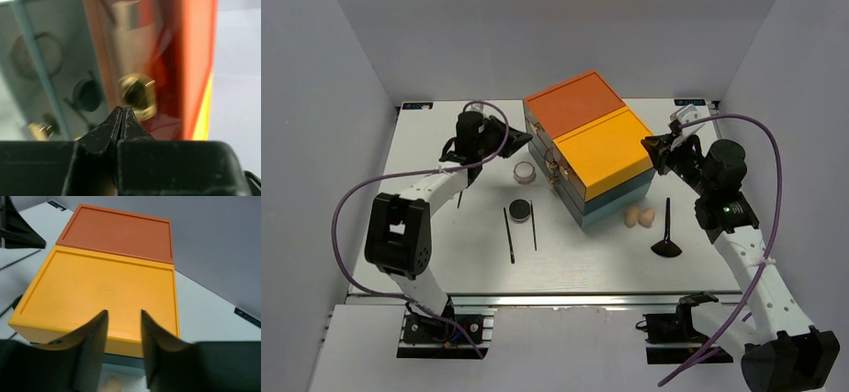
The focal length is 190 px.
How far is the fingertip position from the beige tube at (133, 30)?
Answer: 6 centimeters
